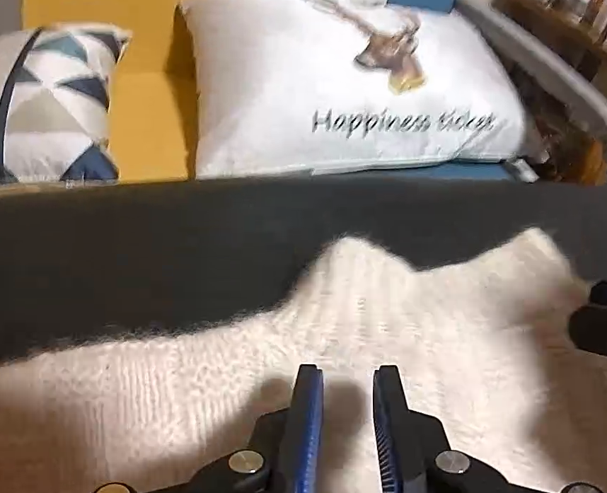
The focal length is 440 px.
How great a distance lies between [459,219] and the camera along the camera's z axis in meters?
0.221

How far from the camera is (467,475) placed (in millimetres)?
69

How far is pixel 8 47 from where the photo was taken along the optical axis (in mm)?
410

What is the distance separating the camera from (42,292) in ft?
0.482

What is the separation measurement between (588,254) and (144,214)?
0.251 metres

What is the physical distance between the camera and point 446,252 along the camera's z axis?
0.201 metres

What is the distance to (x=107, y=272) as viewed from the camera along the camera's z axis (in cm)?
15.9

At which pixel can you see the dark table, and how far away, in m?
(72, 263), 0.158 m

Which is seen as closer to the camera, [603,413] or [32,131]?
[603,413]

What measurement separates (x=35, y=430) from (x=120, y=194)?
0.115m

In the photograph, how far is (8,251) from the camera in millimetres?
155

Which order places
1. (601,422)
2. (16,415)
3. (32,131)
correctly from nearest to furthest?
(16,415), (601,422), (32,131)

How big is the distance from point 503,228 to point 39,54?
0.517 m

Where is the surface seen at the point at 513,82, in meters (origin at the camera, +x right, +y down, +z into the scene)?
(0.347, -0.282, 0.636)

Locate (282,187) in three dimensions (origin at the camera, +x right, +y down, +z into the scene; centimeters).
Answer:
(-1.0, -2.9, 21.1)

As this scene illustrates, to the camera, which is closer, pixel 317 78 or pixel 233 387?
pixel 233 387

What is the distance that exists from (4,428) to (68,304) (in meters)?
0.056

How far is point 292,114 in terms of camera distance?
0.482m
